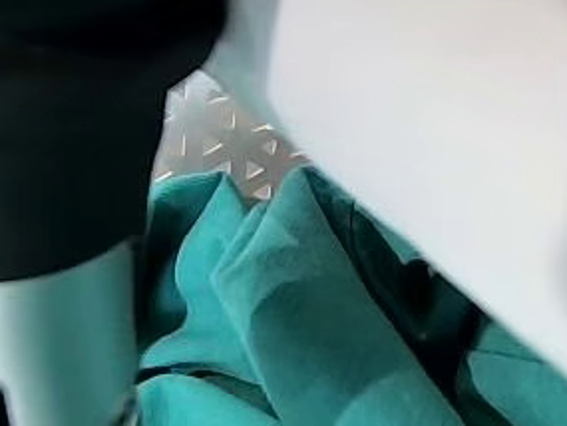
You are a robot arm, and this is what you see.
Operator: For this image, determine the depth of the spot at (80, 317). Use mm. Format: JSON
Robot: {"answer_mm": 80}
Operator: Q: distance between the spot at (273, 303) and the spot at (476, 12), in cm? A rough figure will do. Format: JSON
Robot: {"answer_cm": 8}
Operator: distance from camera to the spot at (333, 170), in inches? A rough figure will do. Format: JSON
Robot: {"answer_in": 3}
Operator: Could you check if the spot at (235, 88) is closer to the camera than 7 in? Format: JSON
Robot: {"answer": true}
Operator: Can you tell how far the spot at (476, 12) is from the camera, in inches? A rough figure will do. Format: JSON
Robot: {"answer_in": 2}
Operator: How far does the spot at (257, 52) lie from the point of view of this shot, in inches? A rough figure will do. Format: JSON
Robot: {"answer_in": 3}
